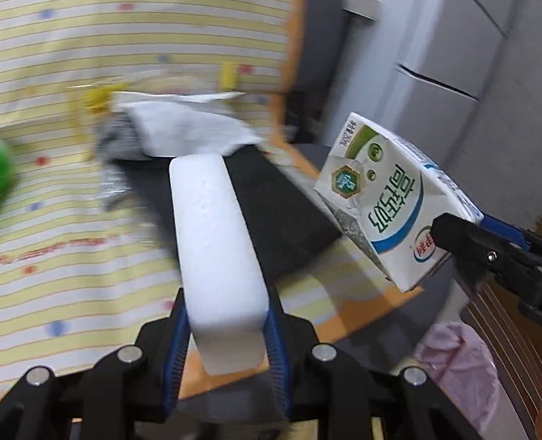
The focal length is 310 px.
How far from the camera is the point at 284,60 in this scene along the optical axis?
426 millimetres

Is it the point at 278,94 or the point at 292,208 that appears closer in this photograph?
the point at 292,208

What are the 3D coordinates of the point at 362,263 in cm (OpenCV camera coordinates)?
(10.3, 4.8, 32.9)

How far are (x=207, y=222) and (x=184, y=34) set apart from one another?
1.040 feet

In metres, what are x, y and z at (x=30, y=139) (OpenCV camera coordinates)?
(-0.304, -0.107, 0.291)

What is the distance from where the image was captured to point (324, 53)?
45.0 centimetres

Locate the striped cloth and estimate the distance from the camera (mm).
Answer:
(68, 37), 245 mm

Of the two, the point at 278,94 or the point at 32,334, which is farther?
the point at 278,94

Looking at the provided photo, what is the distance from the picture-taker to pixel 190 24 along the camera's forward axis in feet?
1.046

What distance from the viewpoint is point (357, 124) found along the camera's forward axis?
0.644 ft

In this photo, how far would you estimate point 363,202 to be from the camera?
0.648ft

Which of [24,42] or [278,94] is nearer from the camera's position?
[24,42]

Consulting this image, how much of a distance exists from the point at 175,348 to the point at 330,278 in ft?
0.787

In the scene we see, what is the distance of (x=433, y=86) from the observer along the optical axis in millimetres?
638

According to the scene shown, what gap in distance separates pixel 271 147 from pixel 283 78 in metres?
0.115

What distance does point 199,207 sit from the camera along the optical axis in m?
0.131

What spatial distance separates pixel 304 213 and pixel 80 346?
0.243m

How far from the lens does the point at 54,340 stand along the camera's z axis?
0.172 meters
